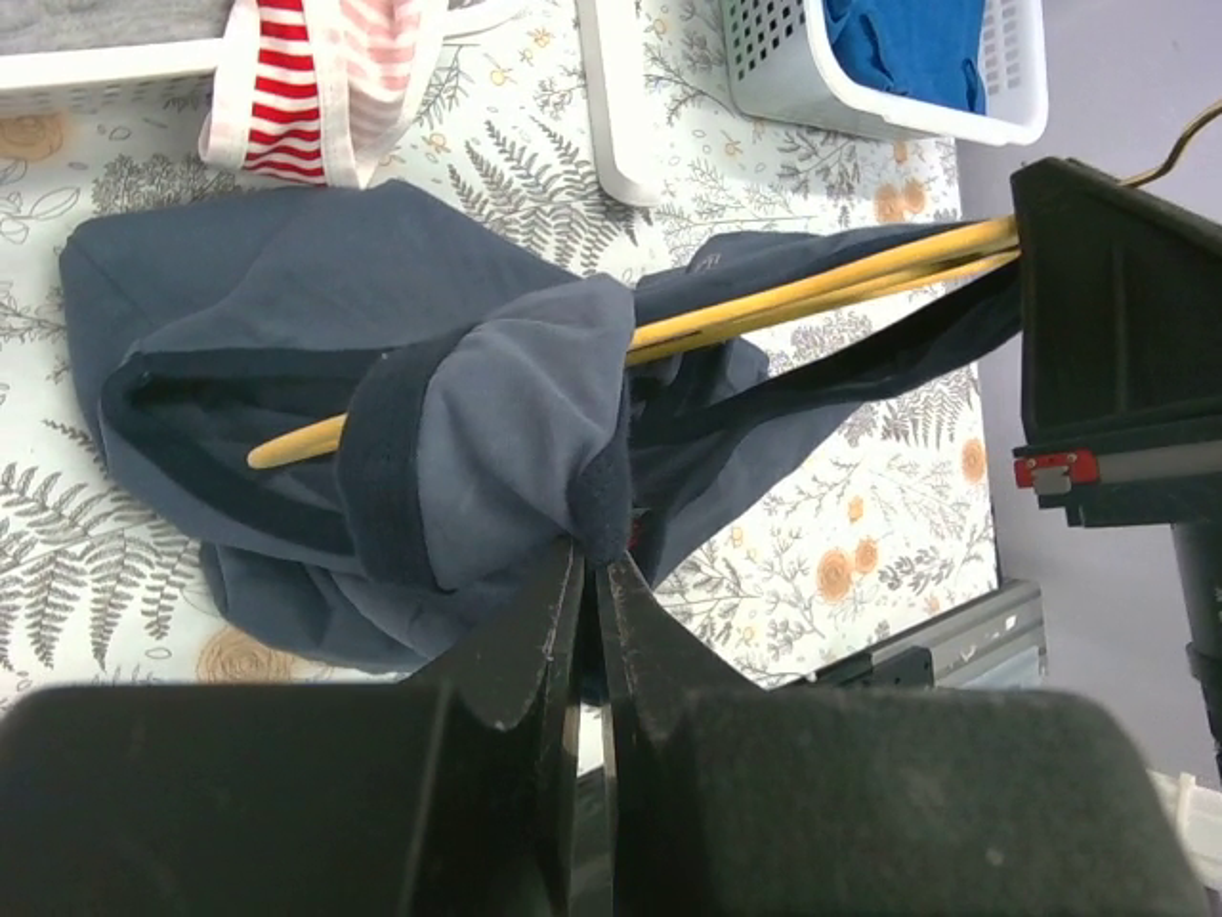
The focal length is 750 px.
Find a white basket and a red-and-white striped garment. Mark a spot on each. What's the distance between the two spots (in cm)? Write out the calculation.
White basket: pixel (787, 75), depth ≈ 44.4 cm
Red-and-white striped garment: pixel (319, 77), depth ≈ 25.6 cm
Gap in the image plane ≈ 23.2 cm
Depth gap = 44.4 − 25.6 = 18.8 cm
Straight-line distance = √(gap in the image plane² + depth gap²) = √(23.2² + 18.8²) = 29.9 cm
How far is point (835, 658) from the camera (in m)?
0.563
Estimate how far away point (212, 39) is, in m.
0.253
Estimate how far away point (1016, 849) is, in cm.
2.9
